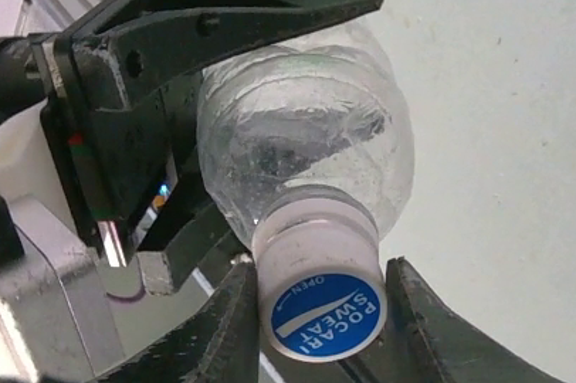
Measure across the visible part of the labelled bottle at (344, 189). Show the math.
True span ≈ 6.2 cm
Edge pixels: (232, 225), (413, 168)
Span in pixels = sqrt((413 - 232)^2 + (225 - 168)^2) = 190 px
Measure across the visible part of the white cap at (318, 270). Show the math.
True span ≈ 3.7 cm
Edge pixels: (310, 197), (329, 360)
Span in pixels = sqrt((329 - 310)^2 + (360 - 197)^2) = 164 px
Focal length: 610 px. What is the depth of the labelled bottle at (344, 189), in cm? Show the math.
Distance = focal length * true span / span in pixels = 610 * 6.2 / 190 = 19.9 cm
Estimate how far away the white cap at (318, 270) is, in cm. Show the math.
Distance = focal length * true span / span in pixels = 610 * 3.7 / 164 = 13.8 cm
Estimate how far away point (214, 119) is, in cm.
19.7
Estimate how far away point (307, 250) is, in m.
0.131
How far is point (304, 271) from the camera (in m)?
0.127
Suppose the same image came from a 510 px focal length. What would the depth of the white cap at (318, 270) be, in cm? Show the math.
Distance = focal length * true span / span in pixels = 510 * 3.7 / 164 = 11.5 cm
